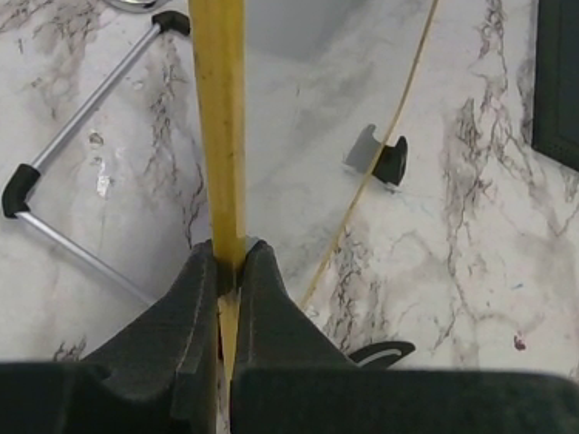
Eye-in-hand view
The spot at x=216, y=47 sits 64 mm from the camera.
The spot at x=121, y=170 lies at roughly 311 mm from the camera.
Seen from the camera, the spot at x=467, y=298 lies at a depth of 374 mm.
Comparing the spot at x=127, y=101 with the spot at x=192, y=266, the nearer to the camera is the spot at x=192, y=266.
